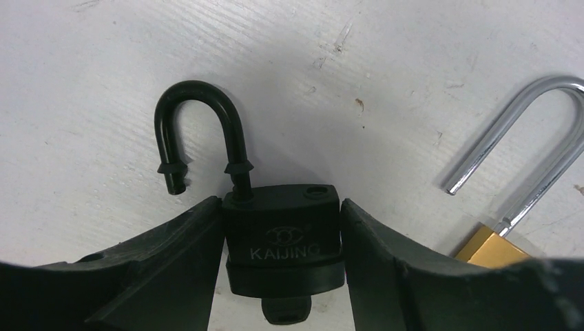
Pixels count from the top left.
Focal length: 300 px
From the camera's perspective, is 'to the right of the curved black shackle @ (189, 89)' a wrong description of where the black padlock @ (280, 218) is? Answer: no
After img = np.flipud(img), which side of the black padlock @ (280, 218) is the brass padlock @ (489, 252) on, left or right? Answer: right
From which side of the photo should a sideways-moving cover start so that the curved black shackle @ (189, 89) stays visible longer than the brass padlock @ (489, 252), left or right? Answer: right
